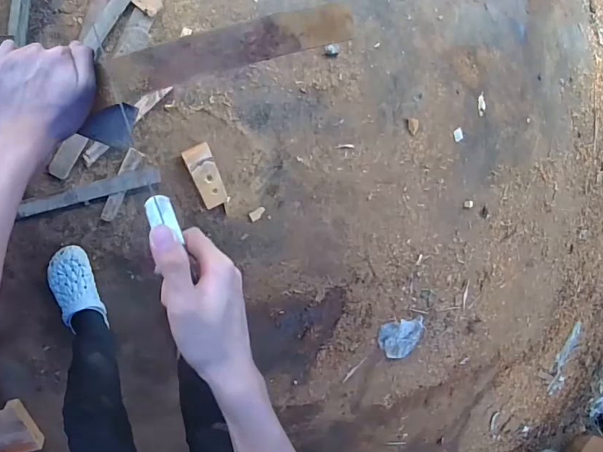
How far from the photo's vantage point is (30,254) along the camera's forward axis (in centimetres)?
99.5

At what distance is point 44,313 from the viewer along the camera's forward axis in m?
1.050

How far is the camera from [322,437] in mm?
1554

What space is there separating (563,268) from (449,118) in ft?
3.922

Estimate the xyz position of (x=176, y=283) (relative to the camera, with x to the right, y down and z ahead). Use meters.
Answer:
(-0.091, 0.043, 0.317)

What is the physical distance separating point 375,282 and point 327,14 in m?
1.097

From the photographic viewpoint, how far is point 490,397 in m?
2.014

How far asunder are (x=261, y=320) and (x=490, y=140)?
102.3 centimetres

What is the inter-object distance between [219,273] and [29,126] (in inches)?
8.04

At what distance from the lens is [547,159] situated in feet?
5.537

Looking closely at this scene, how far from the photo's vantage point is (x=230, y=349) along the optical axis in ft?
1.096

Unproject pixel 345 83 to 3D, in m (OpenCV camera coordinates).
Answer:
(0.142, -0.392, 1.206)

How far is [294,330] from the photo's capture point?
4.465 ft

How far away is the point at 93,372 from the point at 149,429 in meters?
0.512

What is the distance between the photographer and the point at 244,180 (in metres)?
1.157

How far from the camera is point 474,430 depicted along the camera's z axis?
2.104 m

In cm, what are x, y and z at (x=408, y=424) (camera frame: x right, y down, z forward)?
(52.1, 84.0, 177.9)
